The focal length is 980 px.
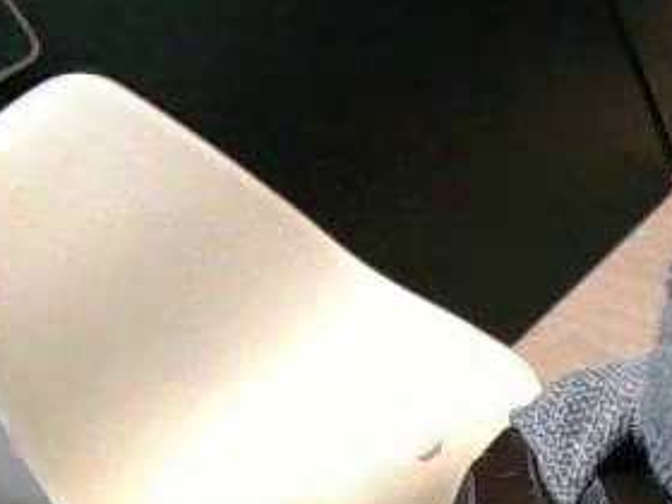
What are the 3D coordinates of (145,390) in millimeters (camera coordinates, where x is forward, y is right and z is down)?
(889, -167, 123)

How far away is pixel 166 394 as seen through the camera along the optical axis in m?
0.89

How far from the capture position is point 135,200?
2.955 feet

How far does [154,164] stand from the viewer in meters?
0.91

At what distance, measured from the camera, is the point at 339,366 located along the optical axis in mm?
896

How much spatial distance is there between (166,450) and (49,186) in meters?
0.25

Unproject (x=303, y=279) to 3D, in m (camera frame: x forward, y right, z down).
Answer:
(0.921, -0.028, 0.026)

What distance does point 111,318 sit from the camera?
0.89 meters

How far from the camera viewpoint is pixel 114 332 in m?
0.89

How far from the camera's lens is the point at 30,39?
1044 mm

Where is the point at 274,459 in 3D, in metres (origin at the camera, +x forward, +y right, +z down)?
(0.871, -0.054, 0.184)

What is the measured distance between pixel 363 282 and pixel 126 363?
8.80 inches

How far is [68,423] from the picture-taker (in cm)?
87.3

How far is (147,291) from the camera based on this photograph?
0.90m

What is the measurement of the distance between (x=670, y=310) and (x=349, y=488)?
754mm

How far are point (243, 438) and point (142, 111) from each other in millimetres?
304
